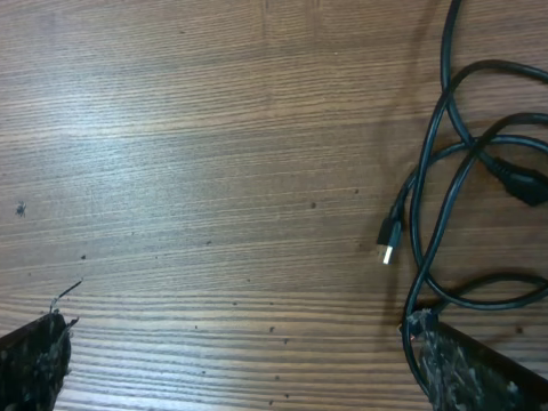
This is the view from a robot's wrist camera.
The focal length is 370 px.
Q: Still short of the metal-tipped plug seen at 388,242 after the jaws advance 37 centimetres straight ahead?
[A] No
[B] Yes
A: A
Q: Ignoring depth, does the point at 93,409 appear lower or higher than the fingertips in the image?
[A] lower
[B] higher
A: A
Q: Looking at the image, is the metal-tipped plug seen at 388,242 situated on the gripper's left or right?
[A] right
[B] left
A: A
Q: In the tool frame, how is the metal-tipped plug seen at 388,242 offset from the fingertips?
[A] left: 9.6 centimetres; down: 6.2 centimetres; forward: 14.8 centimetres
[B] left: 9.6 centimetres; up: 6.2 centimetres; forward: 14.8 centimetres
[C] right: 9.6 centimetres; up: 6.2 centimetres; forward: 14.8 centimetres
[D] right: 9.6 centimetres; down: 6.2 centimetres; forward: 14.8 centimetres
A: D
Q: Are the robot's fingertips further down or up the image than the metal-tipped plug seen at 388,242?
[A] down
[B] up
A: A
